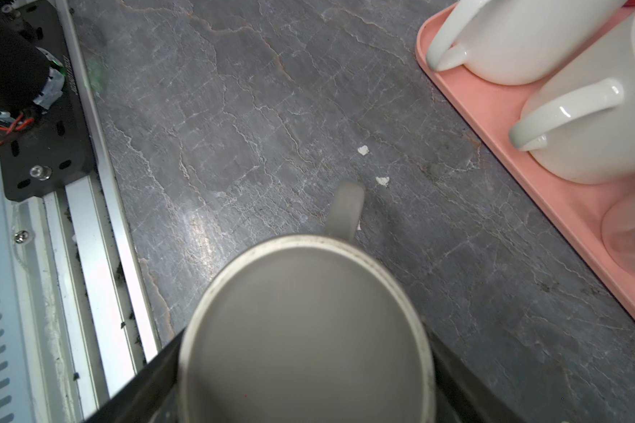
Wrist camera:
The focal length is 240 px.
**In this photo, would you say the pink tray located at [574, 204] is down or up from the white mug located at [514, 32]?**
Down

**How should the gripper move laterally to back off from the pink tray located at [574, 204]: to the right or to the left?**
Left

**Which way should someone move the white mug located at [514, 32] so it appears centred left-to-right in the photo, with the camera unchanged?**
Left

